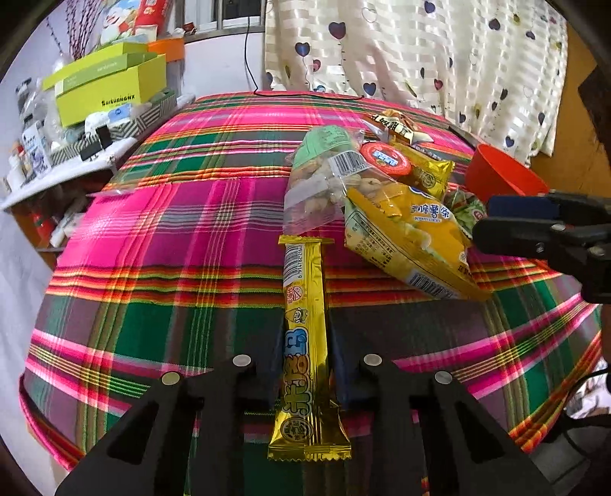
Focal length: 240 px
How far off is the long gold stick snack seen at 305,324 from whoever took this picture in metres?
0.105
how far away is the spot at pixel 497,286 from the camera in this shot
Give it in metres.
0.153
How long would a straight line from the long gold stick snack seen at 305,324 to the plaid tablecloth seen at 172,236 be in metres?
0.128
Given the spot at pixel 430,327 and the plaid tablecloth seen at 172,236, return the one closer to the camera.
spot at pixel 430,327
